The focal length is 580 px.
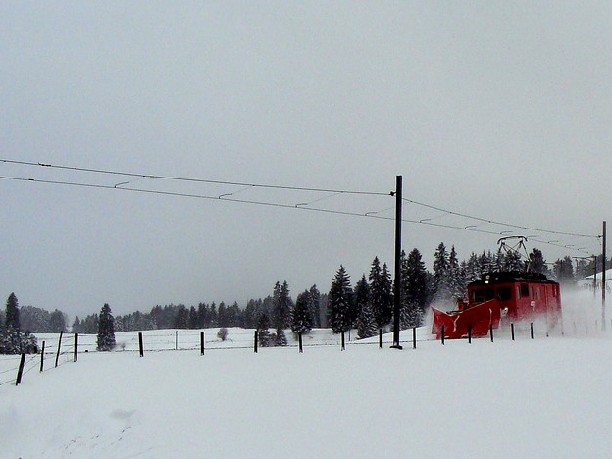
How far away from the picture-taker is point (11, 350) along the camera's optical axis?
2657 inches

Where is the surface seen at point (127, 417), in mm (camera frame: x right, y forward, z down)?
(-4060, 12591, 4261)

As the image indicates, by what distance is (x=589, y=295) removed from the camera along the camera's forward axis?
6102cm

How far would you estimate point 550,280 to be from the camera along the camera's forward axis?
40.8 meters

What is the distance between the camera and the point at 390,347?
25050mm

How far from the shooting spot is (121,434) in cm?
1163

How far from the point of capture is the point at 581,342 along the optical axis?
29344mm

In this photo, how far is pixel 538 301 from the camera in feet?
122

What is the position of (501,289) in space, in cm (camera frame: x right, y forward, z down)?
(1132, 3509, 358)

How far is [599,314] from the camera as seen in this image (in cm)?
5359

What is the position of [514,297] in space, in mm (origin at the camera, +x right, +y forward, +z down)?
(11931, 34742, 3998)

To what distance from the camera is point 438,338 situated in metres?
35.0

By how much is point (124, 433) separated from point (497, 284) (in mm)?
28045
